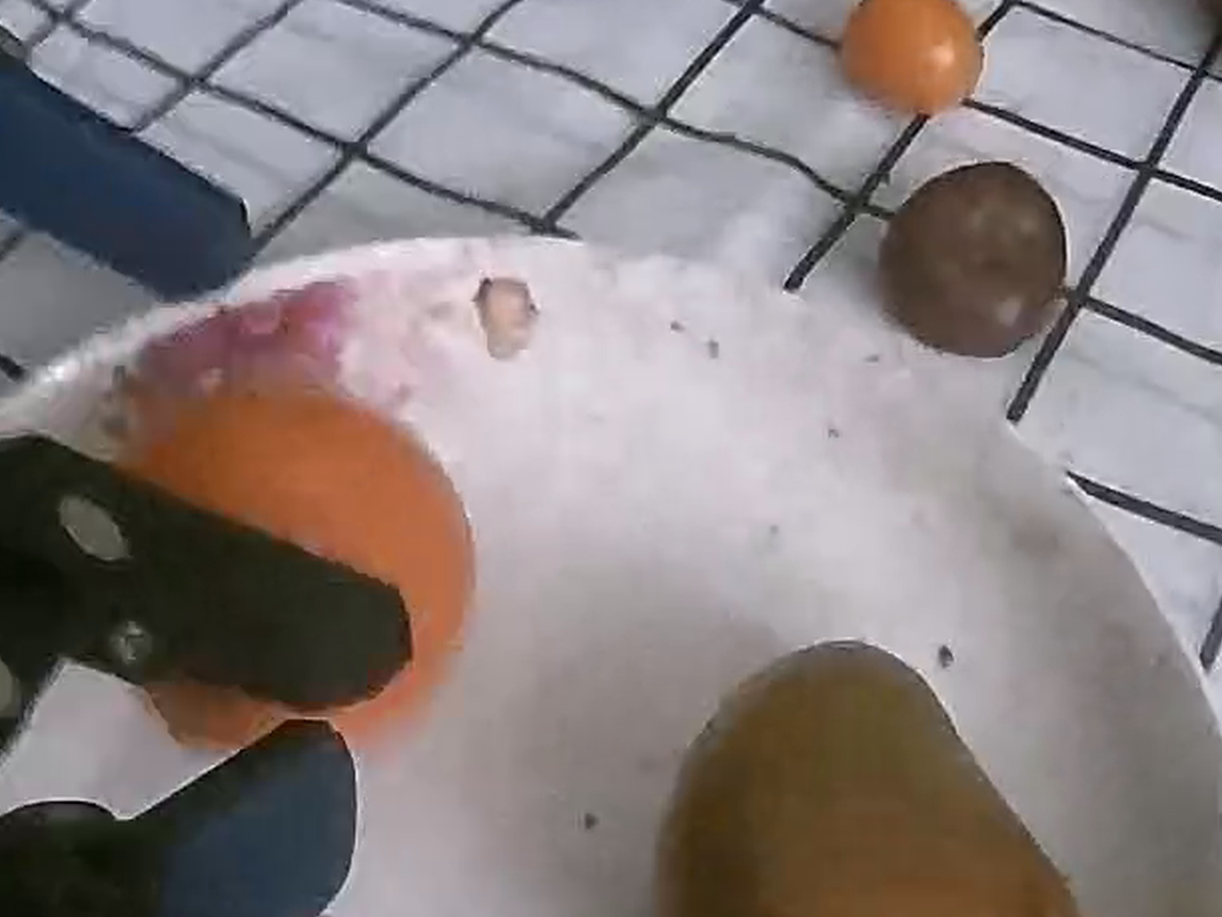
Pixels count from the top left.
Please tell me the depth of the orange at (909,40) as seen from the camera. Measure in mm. Looks like 293mm.
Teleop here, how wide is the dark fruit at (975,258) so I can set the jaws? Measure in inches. 1.3in
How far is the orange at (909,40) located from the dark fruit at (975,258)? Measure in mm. About 60mm.
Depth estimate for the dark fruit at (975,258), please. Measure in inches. Around 10.1in.
